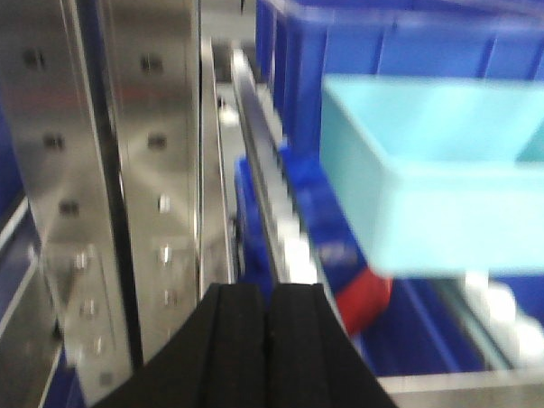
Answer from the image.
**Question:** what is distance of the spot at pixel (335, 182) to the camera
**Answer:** 49.8 centimeters

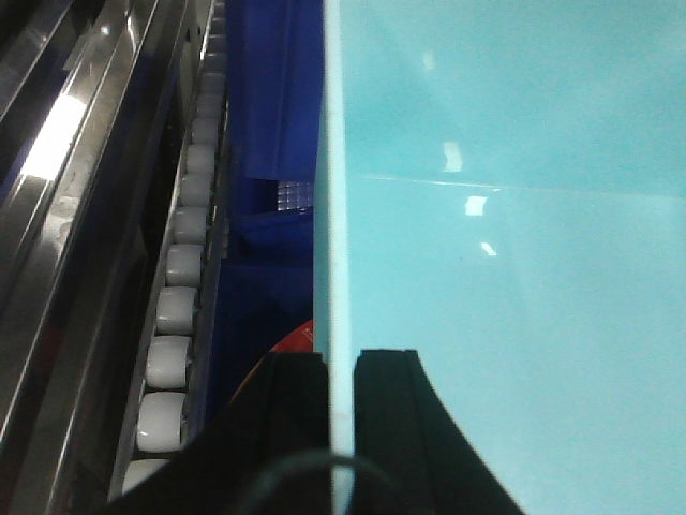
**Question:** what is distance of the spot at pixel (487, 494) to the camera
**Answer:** 6.9 centimeters

